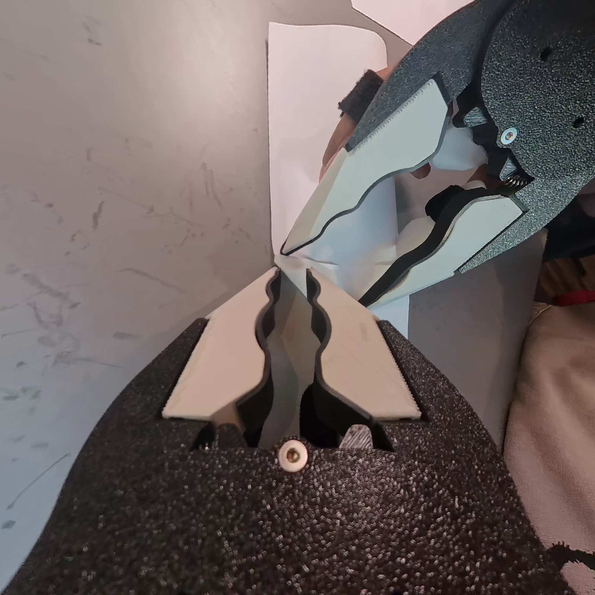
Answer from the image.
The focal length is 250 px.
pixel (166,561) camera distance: 3.9 centimetres.
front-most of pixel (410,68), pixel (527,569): Pixel (527,569).
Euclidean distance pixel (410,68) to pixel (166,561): 15.9 centimetres.
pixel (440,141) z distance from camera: 11.2 centimetres.
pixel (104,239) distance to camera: 11.6 centimetres.
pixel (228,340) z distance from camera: 8.6 centimetres.
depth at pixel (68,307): 10.6 centimetres.
